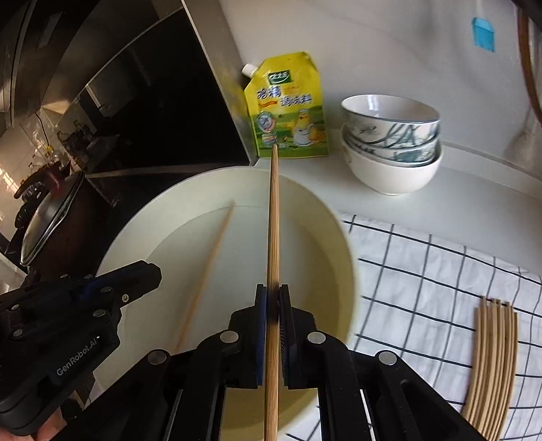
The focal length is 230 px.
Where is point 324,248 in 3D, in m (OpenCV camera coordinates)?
(0.054, 0.028, 0.224)

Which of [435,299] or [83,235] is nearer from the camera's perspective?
[435,299]

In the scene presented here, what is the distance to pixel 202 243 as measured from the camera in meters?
0.28

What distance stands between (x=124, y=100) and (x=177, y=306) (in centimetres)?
41.7

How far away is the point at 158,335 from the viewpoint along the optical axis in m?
0.21

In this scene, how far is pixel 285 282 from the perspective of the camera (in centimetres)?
21.7

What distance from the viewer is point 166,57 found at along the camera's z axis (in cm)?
24.8

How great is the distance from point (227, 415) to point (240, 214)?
22.7 centimetres

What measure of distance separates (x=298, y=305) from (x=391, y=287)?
9.9cm

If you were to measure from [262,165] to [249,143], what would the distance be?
0.147ft

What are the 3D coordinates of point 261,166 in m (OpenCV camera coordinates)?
(-0.016, -0.093, 0.389)

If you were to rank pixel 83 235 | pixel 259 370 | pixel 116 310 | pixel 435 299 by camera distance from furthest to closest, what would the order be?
pixel 83 235 → pixel 435 299 → pixel 116 310 → pixel 259 370

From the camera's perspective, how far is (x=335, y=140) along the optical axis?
352 millimetres

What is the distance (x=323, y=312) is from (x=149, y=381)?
0.17 m

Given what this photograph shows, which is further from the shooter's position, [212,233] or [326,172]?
[326,172]

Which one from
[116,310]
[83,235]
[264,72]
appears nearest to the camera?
[116,310]

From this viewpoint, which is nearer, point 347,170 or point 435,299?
point 435,299

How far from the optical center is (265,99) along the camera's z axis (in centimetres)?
33.1

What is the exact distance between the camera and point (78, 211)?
0.24 meters

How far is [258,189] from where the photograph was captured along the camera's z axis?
26.4 cm

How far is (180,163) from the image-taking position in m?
0.45

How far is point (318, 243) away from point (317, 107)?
0.21 metres

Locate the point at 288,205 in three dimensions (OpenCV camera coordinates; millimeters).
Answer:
(19, -16, 249)
